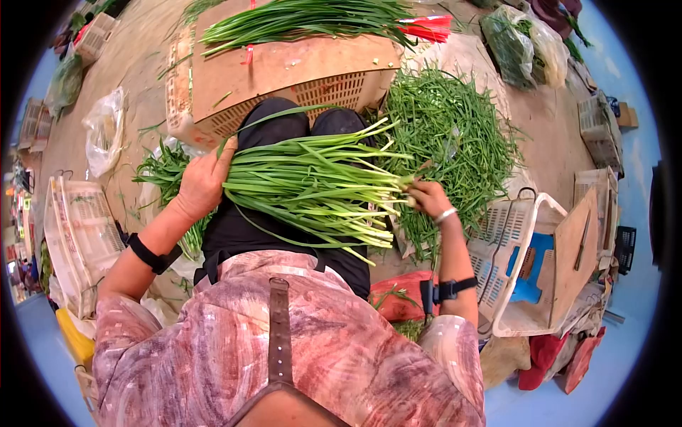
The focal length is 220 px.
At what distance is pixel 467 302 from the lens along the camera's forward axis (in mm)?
311

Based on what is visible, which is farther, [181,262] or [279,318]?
[181,262]

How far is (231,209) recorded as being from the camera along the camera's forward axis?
1.120ft

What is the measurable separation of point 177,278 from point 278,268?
2.709 ft

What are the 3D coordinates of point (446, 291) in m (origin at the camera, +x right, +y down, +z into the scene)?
(0.205, 0.139, 0.346)

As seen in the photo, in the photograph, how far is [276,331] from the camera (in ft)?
0.58

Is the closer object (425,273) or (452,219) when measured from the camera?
(452,219)

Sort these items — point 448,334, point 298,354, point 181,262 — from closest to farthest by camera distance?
point 298,354 < point 448,334 < point 181,262

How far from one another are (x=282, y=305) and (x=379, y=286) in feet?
2.17

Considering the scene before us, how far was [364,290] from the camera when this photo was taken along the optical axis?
0.41 metres

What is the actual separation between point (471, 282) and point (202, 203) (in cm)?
48.9

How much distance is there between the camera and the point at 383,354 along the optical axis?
191 millimetres

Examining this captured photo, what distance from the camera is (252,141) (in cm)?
33.0

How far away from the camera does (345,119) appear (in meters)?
0.38

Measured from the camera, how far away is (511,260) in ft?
1.64

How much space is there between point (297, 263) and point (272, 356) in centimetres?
18.2

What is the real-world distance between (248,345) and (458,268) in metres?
0.36

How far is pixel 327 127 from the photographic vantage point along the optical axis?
38.0cm

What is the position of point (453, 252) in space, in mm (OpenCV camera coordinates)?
(227, 70, 370)

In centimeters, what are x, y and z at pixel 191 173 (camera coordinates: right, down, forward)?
(-22.3, -6.6, 28.0)

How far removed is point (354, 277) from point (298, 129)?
28.6cm

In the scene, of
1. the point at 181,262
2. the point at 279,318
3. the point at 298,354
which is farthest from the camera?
the point at 181,262

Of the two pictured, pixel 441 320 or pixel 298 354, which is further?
pixel 441 320
